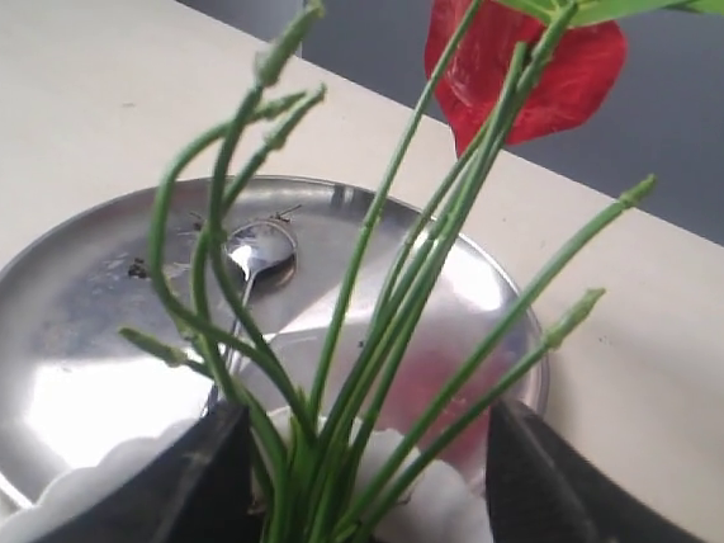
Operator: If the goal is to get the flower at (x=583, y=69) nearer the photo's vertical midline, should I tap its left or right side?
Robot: right
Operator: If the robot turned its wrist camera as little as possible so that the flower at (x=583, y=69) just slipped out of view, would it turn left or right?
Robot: left
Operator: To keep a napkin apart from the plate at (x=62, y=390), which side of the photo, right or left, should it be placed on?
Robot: right
